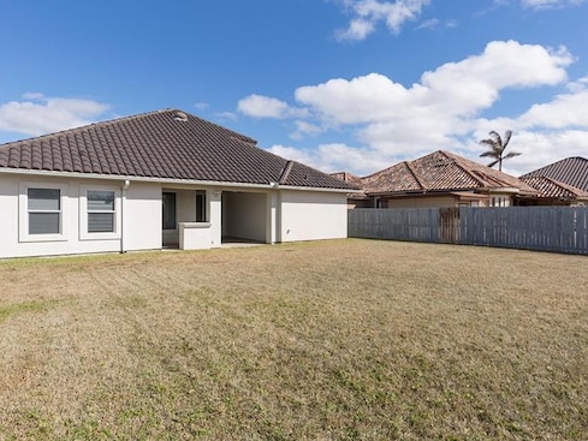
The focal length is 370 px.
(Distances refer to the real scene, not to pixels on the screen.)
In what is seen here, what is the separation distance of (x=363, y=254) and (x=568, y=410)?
1067 centimetres

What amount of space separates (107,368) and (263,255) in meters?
9.55

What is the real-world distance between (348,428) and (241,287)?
5.13 metres

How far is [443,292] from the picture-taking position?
23.8 feet

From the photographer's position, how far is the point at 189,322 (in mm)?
5428

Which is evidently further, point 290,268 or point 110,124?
point 110,124

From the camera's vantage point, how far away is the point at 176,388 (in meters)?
3.50

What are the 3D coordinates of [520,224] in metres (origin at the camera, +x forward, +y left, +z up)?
(15.93, -9.91, -0.16)

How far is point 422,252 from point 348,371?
37.3 ft

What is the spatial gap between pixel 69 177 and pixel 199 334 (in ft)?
33.4

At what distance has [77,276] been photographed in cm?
902

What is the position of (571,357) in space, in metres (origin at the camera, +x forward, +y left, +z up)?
(4.10, -3.14, -1.55)

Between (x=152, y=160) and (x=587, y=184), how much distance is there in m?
35.1

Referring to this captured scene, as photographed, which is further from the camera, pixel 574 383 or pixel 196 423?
pixel 574 383

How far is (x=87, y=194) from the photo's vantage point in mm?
12945

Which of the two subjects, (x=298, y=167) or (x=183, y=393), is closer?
(x=183, y=393)

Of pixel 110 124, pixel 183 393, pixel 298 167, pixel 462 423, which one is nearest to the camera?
pixel 462 423

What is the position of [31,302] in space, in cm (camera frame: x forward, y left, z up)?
(662, 468, -146)

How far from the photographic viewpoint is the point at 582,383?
3496 mm

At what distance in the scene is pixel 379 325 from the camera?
5.24m

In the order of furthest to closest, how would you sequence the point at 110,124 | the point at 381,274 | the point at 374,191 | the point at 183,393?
the point at 374,191, the point at 110,124, the point at 381,274, the point at 183,393

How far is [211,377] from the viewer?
3.70 metres

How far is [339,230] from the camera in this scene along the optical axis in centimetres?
2065
